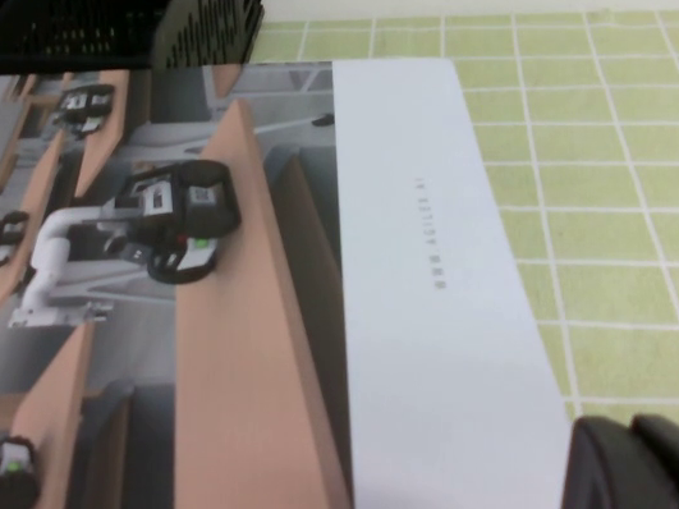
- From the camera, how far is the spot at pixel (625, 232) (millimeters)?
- 317 mm.
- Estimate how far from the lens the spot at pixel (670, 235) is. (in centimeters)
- 32 cm.
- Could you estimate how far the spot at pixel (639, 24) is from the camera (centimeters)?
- 44 cm.
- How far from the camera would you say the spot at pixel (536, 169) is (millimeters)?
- 349 mm.
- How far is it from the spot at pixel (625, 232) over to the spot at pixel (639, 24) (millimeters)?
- 176 mm.
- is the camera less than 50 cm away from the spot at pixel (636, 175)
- Yep.
